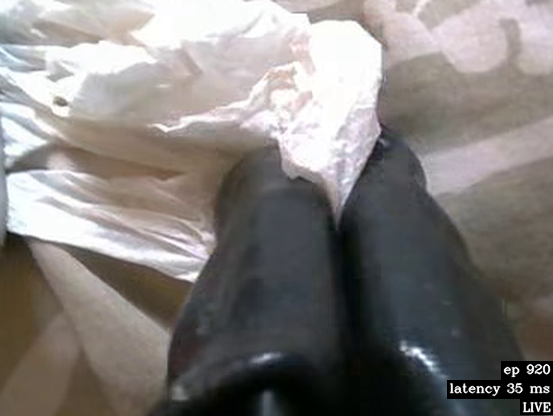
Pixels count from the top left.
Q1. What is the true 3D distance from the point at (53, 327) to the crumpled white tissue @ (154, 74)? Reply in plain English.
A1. A straight line from the point at (53, 327) to the crumpled white tissue @ (154, 74) would be 0.047 m long.

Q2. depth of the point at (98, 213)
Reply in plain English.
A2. Measured from the camera, the point at (98, 213) is 0.099 m away.

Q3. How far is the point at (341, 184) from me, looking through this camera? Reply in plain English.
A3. The distance from the camera to the point at (341, 184) is 0.085 m.

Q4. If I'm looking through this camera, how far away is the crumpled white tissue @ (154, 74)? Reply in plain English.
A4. The z-distance from the camera to the crumpled white tissue @ (154, 74) is 0.099 m.

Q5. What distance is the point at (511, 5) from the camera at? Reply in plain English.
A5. The z-distance from the camera to the point at (511, 5) is 0.085 m.

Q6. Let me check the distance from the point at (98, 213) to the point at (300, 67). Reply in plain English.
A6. From the point at (98, 213) to the point at (300, 67) it is 0.040 m.

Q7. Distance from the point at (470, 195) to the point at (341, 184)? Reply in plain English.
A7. The vector from the point at (341, 184) to the point at (470, 195) has a length of 0.019 m.

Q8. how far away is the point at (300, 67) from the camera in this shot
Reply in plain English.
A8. The point at (300, 67) appears at a camera distance of 0.095 m.

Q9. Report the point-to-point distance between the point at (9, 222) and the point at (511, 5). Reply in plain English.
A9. The straight-line distance between the point at (9, 222) and the point at (511, 5) is 0.085 m.

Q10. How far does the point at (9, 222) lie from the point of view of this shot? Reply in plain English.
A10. The point at (9, 222) is at a depth of 0.101 m.

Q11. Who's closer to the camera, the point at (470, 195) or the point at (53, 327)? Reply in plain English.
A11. In the comparison between the point at (470, 195) and the point at (53, 327), the closer to the camera is the point at (470, 195).

